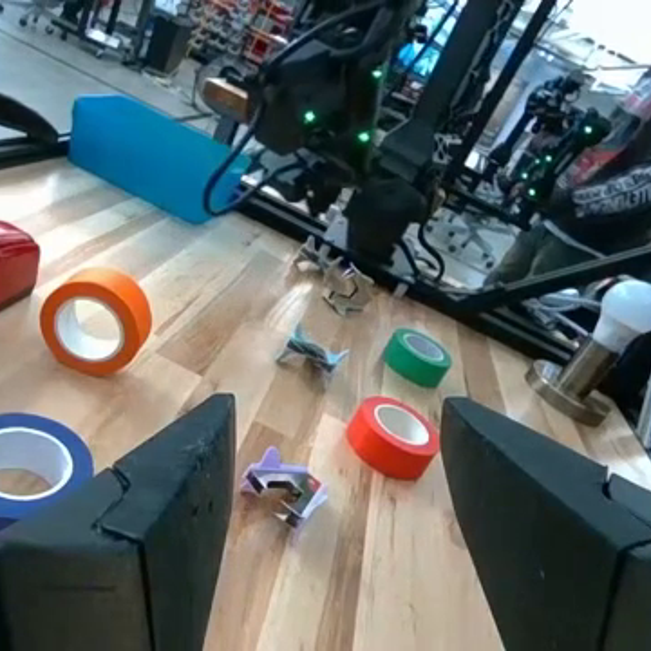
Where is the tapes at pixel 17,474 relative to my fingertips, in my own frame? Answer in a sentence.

To land the fingertips on the tapes at pixel 17,474, translate the gripper 14 cm to the left, 10 cm down and 14 cm forward.

